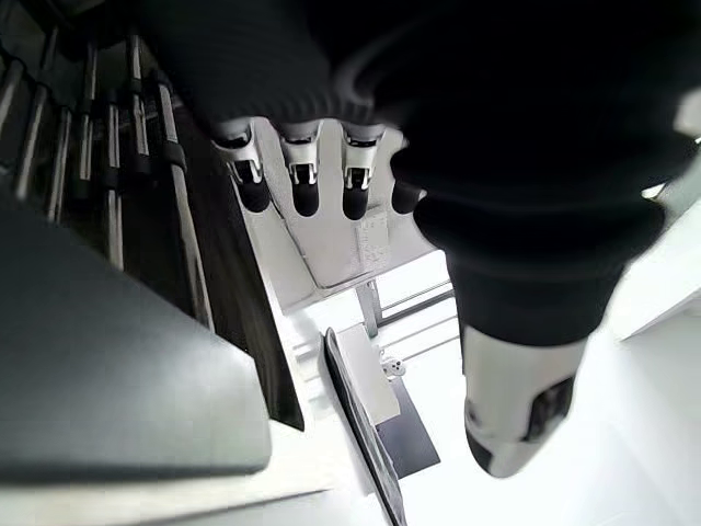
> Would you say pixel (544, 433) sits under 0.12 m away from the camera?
Yes.
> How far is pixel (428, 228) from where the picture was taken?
The distance between the lens and pixel (428, 228) is 0.063 m.
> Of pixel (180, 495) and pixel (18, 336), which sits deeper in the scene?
Comparing pixel (18, 336) and pixel (180, 495), the more distant object is pixel (180, 495).
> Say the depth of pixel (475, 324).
In camera coordinates, pixel (475, 324) has a depth of 0.068 m.
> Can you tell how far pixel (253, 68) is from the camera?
The z-distance from the camera to pixel (253, 68) is 0.063 m.
